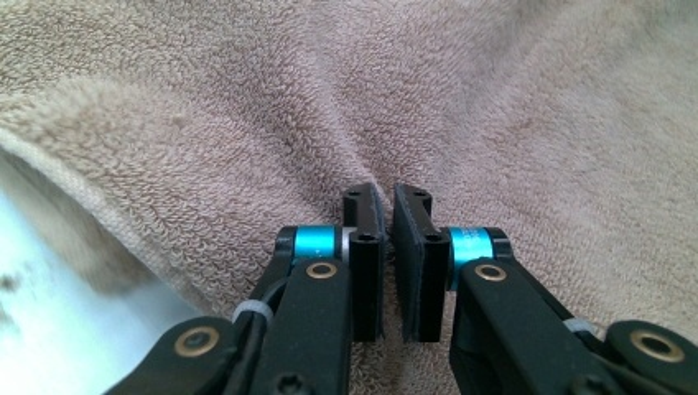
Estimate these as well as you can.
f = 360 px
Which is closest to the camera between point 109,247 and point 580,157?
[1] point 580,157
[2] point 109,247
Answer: 2
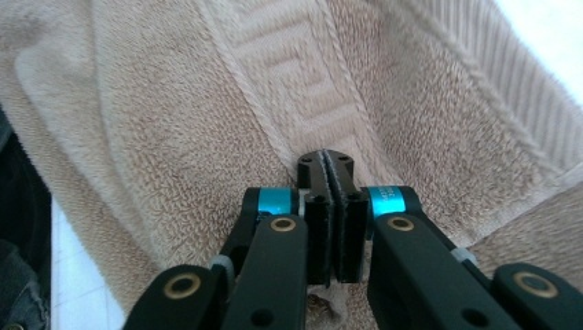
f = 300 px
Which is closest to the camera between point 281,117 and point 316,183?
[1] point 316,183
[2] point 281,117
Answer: 1
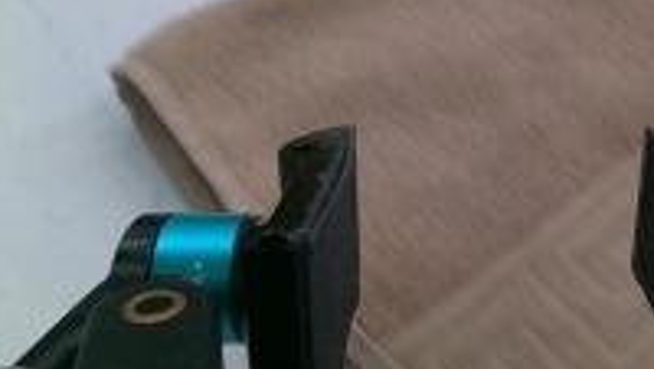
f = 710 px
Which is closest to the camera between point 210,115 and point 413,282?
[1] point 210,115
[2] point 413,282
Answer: 2
